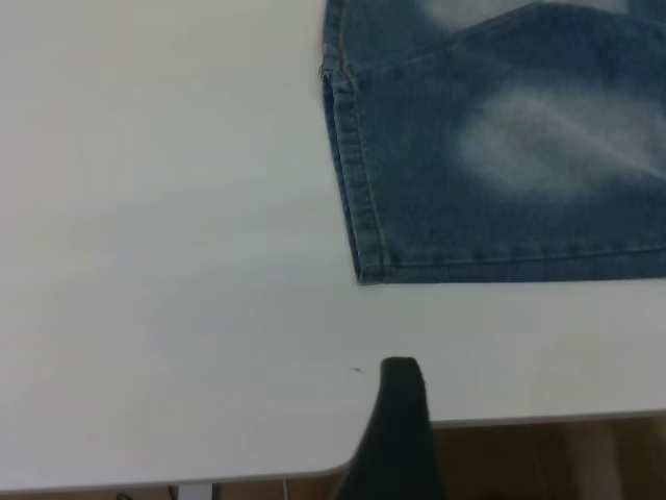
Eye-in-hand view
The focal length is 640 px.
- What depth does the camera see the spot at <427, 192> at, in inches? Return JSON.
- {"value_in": 17.7}
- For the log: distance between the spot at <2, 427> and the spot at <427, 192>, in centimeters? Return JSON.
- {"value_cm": 31.1}
